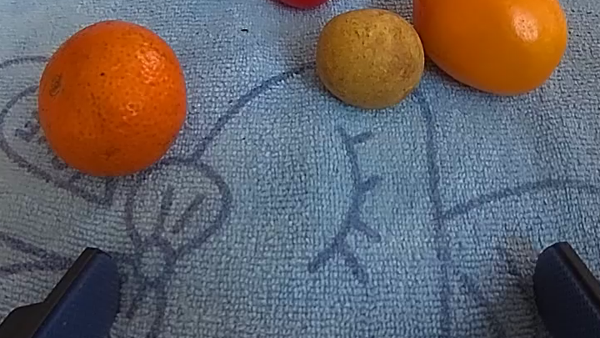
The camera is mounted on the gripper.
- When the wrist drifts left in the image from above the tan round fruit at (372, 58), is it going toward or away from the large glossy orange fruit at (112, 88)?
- toward
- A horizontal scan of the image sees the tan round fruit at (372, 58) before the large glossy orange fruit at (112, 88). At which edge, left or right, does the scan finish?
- left
